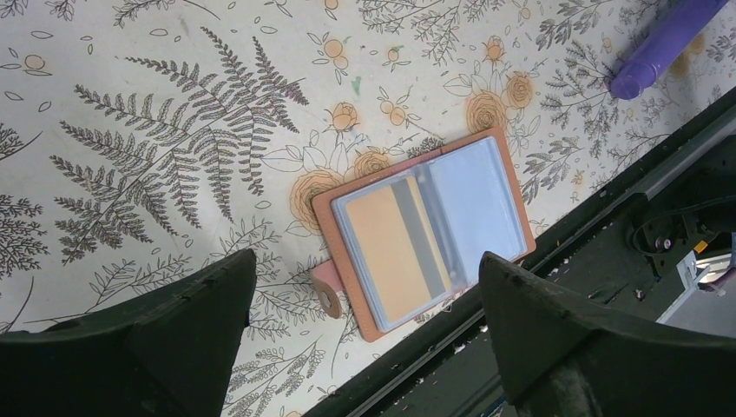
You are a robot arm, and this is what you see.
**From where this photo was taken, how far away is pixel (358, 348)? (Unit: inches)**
about 9.8 inches

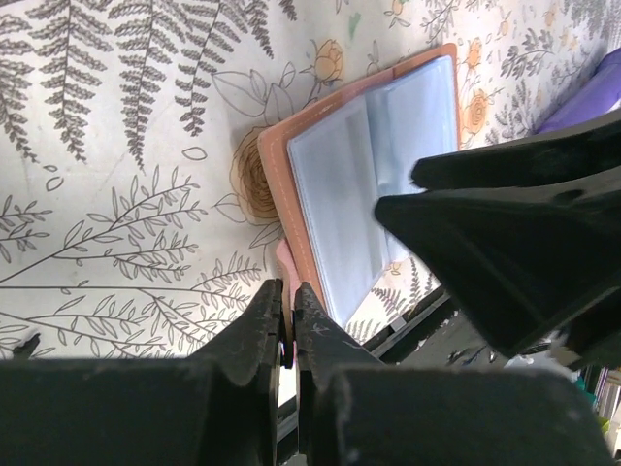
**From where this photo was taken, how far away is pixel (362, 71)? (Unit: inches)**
about 7.8 inches

